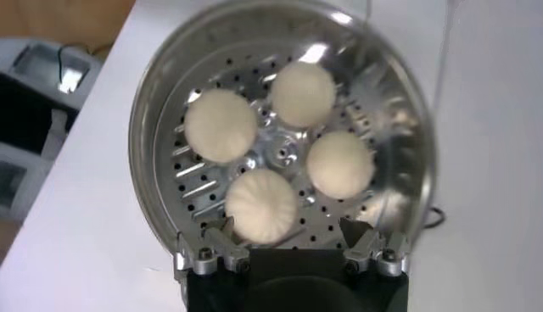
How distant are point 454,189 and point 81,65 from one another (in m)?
1.133

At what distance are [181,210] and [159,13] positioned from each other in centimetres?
37.8

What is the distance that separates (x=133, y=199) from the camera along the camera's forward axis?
1.372 feet

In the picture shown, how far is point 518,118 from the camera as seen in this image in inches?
20.46

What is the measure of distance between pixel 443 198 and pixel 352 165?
28.6 cm

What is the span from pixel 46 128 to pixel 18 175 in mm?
153

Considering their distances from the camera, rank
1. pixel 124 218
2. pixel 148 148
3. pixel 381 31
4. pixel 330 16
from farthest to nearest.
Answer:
pixel 381 31 > pixel 124 218 > pixel 330 16 > pixel 148 148

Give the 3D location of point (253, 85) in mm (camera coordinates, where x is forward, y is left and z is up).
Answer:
(333, 26, 86)

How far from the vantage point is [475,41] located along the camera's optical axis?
0.534m

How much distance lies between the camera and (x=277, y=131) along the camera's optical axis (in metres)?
0.325

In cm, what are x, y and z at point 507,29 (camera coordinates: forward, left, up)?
(55.0, -46.5, 25.5)

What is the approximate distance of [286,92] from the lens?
1.007ft

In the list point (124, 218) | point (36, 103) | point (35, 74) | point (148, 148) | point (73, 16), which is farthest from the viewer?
point (73, 16)

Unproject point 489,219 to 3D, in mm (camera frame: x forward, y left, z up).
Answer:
(478, -372, -108)

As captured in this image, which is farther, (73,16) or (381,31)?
(73,16)

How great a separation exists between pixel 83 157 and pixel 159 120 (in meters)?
0.220

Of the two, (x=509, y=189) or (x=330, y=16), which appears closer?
(x=330, y=16)

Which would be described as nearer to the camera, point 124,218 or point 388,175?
point 388,175

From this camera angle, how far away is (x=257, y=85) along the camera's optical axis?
13.14 inches

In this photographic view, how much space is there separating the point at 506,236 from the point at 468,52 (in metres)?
0.348

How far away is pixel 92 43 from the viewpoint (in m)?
1.144

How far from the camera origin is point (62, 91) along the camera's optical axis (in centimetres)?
92.1

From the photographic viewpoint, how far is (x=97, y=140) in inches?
16.69
